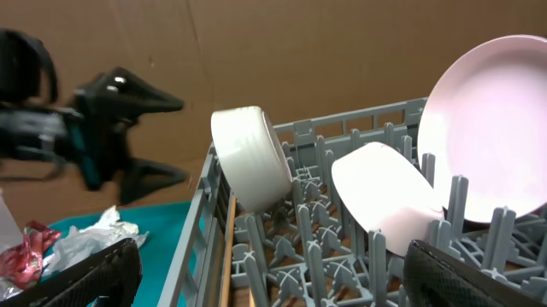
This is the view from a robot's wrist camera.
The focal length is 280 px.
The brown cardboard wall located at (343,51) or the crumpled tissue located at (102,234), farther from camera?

brown cardboard wall

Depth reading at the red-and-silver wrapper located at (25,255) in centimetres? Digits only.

38.5

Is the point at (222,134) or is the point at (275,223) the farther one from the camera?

point at (275,223)

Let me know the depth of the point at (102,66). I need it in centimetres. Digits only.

56.3

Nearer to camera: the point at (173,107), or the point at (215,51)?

point at (173,107)

